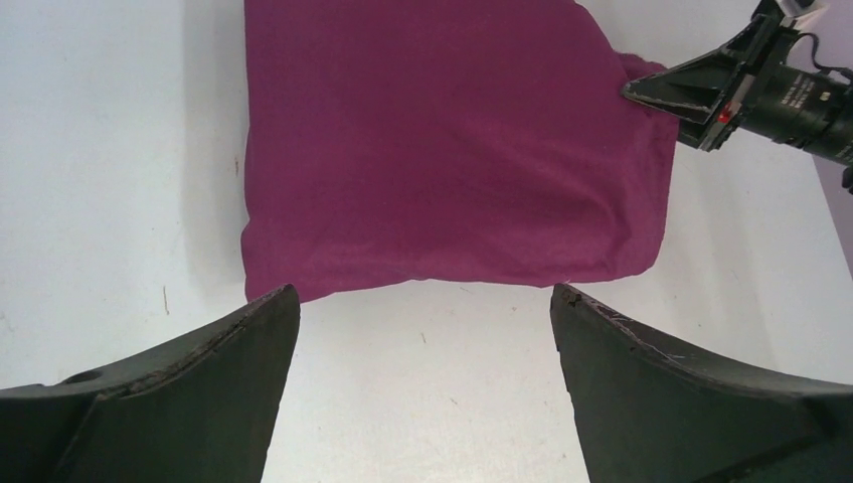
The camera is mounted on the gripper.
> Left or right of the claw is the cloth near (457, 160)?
Should be right.
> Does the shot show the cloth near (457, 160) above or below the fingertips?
In the shot, the cloth near (457, 160) is above the fingertips.
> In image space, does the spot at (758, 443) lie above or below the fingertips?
In the image, the spot at (758, 443) is below the fingertips.
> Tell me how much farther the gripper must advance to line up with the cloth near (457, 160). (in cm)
24.0 centimeters from the fingertips.
